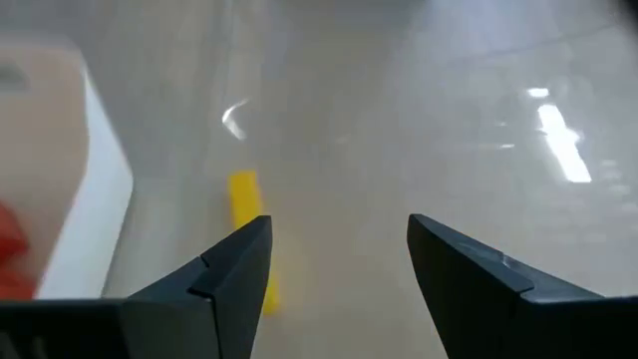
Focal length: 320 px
How far from the camera would you say the surface at column 73, row 311 is? Answer in a sentence.
Its depth is about 1.3 inches.
Need to know the nearer one: the surface at column 198, row 125 or the surface at column 106, row 148. Tell me briefly.
The surface at column 106, row 148, it seems.
In terms of depth, which comes first from the camera: the yellow block seen at column 244, row 200 or the surface at column 60, row 26? Answer in a sentence.
It looks like the yellow block seen at column 244, row 200 is nearer.
